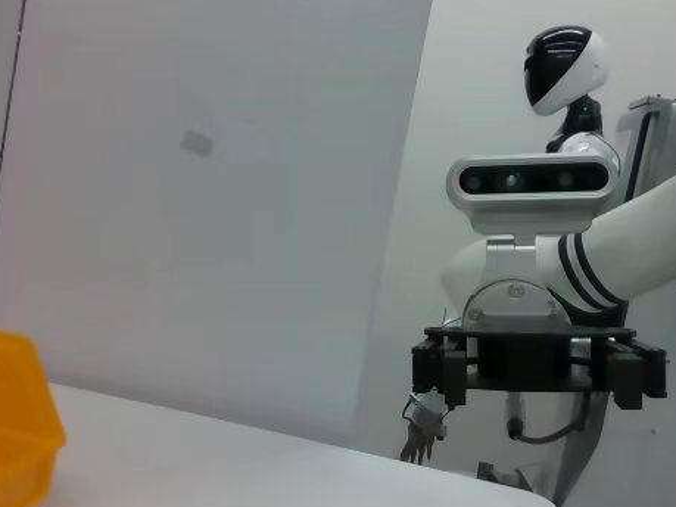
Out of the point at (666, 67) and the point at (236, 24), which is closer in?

The point at (236, 24), by the look of it.

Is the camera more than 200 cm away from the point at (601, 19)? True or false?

True.

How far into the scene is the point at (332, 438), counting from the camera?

91.0 cm, roughly.

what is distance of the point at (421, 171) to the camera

I'd estimate 267.9 cm.

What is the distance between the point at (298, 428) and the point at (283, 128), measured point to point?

Just about 30.2 cm.

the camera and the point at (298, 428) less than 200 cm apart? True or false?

True.

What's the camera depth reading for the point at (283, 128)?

I'd say 87.9 cm.

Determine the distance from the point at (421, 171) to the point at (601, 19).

I'd say 66.8 cm.

